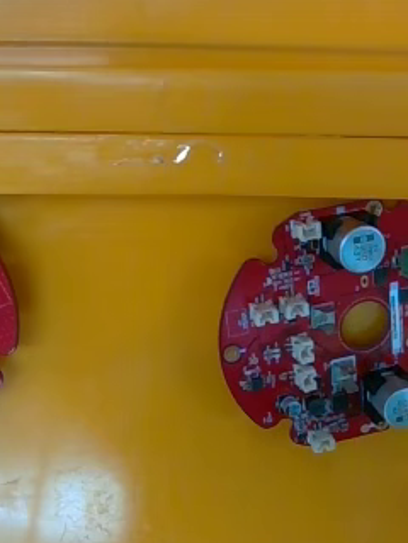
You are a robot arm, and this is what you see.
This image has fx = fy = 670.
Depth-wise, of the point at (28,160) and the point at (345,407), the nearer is the point at (28,160).
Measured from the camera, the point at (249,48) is 0.218 m away.
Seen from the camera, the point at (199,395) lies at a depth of 0.256 m.
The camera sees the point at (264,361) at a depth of 0.237 m.
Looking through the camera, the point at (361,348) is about 0.247 m away.
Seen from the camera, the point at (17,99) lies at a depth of 0.156 m.
